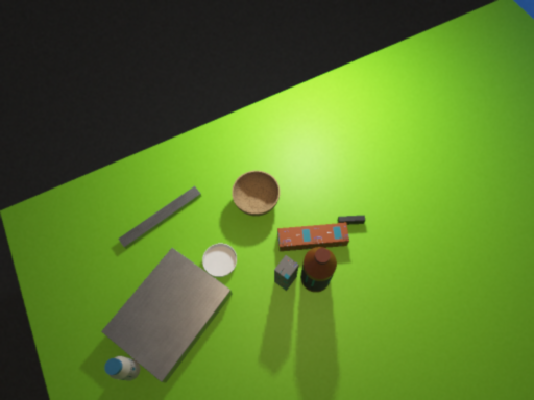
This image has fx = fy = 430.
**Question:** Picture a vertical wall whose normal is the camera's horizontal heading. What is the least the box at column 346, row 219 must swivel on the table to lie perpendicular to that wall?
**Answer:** 89 deg

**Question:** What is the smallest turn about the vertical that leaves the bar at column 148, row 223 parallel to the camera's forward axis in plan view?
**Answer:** 53 deg

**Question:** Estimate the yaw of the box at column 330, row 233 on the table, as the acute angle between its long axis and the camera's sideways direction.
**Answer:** 5 deg

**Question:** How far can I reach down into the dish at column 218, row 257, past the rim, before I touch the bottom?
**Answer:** 1.3 cm

